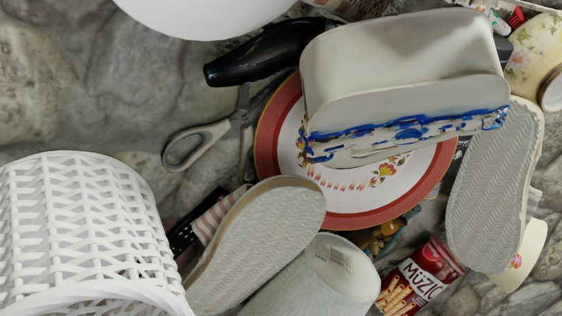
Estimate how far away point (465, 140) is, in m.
0.728
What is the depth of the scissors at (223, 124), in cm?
66.0
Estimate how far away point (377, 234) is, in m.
0.772
